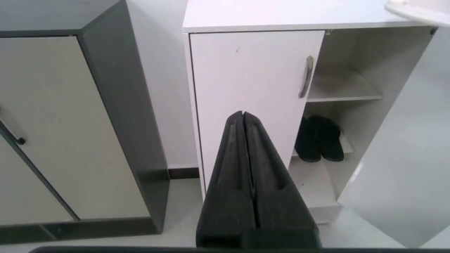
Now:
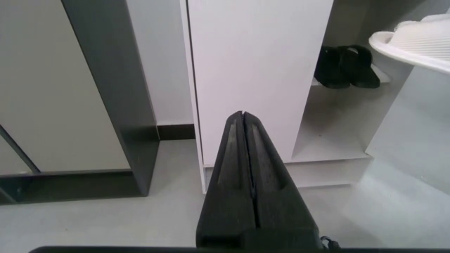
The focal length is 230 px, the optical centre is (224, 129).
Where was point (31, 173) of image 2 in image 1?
[73, 220]
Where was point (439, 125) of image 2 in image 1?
[387, 191]
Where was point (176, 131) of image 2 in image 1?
[184, 173]
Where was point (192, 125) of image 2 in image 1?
[197, 166]
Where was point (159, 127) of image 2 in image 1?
[169, 170]
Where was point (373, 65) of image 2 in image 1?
[341, 136]
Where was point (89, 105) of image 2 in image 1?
[123, 178]
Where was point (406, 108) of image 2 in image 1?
[364, 176]
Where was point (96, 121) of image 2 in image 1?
[127, 187]
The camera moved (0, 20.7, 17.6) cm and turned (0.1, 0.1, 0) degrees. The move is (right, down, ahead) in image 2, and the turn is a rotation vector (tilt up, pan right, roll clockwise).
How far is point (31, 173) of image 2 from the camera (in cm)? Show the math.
In image 1: (73, 220)
Lens distortion: small
Without the rotation = (73, 220) rotated by (-0.1, -0.1, 0) degrees = (72, 221)
Parallax in y = 221 - 173 = 48 px
Pixels from centre = 221 - 129 = 92 px
Depth = (focal length * move down - pixels from centre * move ahead) / parallax = (230 * 20.7 - 92 * 17.6) / 48 = (4761 - 1619.2) / 48 = 3141.8 / 48 = 65.5 cm
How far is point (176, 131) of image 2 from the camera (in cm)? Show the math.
In image 1: (184, 173)
Lens distortion: small
Without the rotation = (184, 173) rotated by (-0.1, -0.1, 0) degrees = (184, 173)
Parallax in y = 173 - 131 = 42 px
Pixels from centre = 173 - 129 = 44 px
Depth = (focal length * move down - pixels from centre * move ahead) / parallax = (230 * 20.7 - 44 * 17.6) / 42 = (4761 - 774.4) / 42 = 3986.6 / 42 = 94.9 cm
